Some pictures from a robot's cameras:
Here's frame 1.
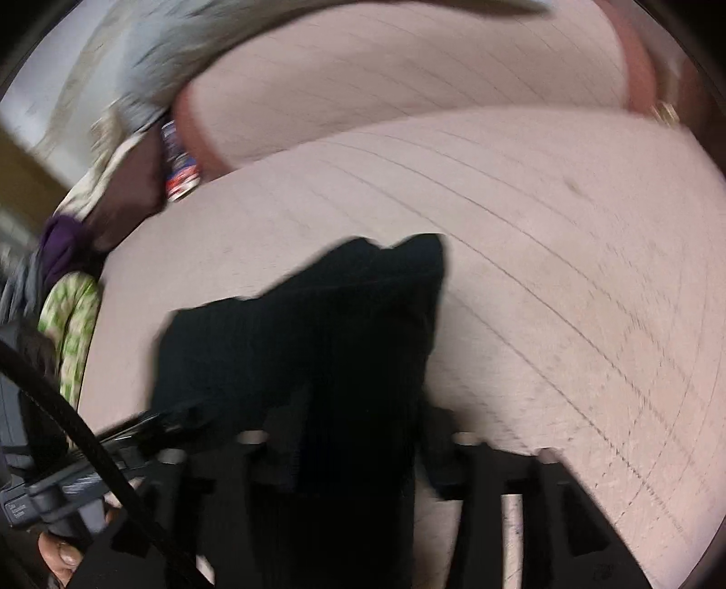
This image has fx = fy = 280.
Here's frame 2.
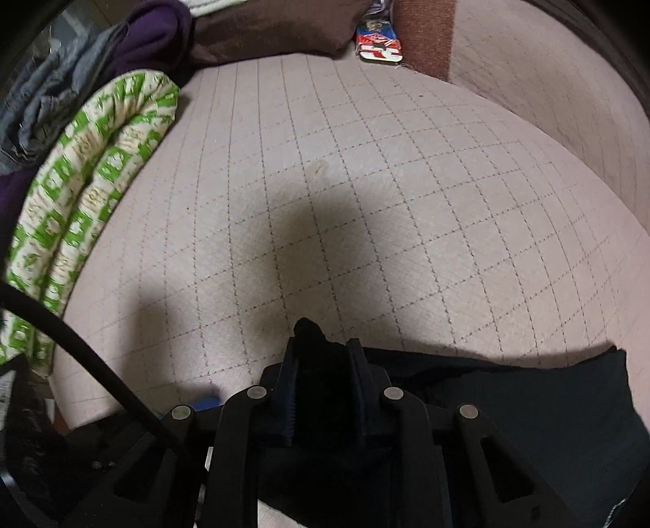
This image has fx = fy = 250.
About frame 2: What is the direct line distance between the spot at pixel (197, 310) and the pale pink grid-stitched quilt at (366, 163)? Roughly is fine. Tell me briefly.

Estimated: 21 cm.

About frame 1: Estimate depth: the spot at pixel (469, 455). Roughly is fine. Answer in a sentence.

I'd estimate 7 cm.

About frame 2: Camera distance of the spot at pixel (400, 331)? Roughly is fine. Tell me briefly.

About 18 cm from the camera.

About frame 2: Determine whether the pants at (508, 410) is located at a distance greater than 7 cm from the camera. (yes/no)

yes

